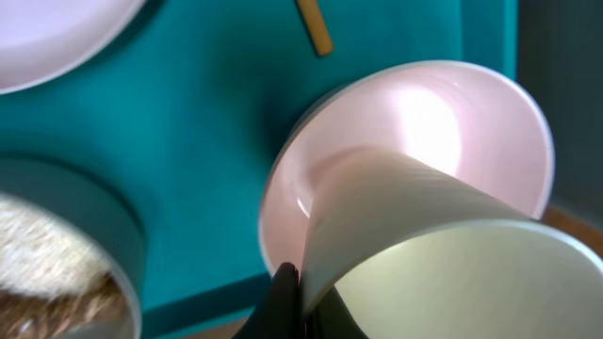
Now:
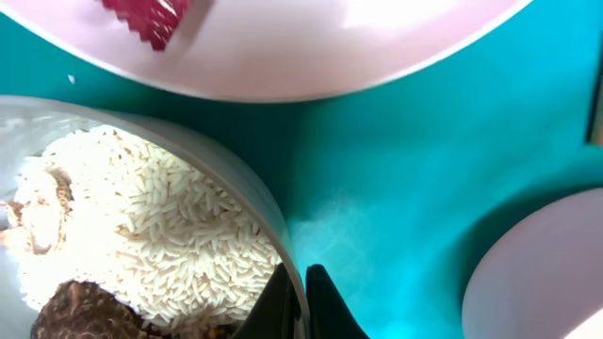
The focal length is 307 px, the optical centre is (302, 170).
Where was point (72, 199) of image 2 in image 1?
out of view
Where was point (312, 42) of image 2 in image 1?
[59, 37]
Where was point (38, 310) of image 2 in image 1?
out of view
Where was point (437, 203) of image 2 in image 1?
[230, 134]
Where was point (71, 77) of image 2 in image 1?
out of view
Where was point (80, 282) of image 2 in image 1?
out of view
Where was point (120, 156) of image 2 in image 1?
out of view
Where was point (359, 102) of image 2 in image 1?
[127, 72]
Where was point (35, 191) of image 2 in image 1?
out of view
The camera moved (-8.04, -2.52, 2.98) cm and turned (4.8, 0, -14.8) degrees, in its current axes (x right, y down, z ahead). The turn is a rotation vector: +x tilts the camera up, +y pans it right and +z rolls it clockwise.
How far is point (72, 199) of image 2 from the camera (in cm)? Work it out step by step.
Match in image 1: out of view, so can't triangulate
Estimated depth ≈ 10.6 cm
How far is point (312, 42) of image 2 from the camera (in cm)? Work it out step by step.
Match in image 1: (59, 37)
Lens distortion: small
With the camera's turn undone = (59, 37) rotated by (-4.8, 0, 14.8) degrees = (106, 12)
Shift in x = 106 − 312 = -206 px
Pixels from centre = 106 − 302 = -196 px
Depth = (focal length × move right − pixels from centre × move ahead) ÷ shift = (307 × (-8.04) − (-196) × 2.98) ÷ (-206) = (-2468.28 − (-584.08)) ÷ (-206) = -1884.2 ÷ (-206) = 9.1 cm
